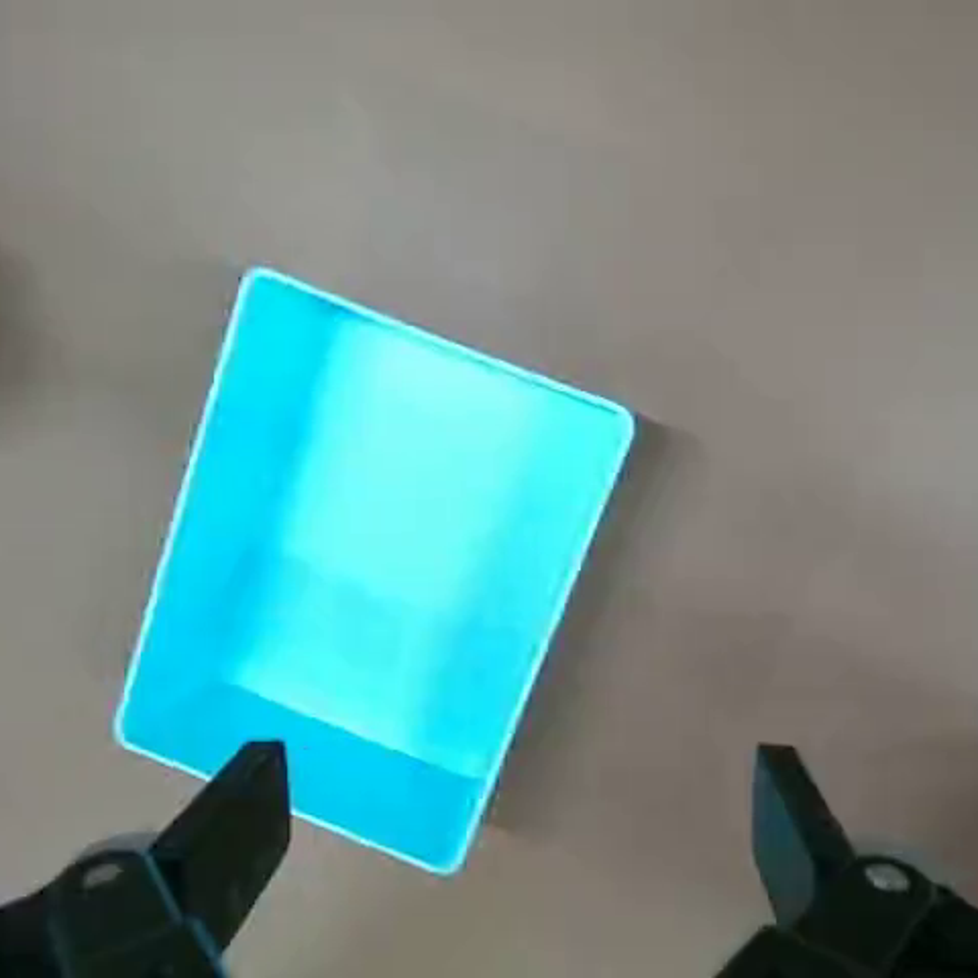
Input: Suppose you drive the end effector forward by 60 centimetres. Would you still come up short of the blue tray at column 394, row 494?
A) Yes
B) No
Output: B
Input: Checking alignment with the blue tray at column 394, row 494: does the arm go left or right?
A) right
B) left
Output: B
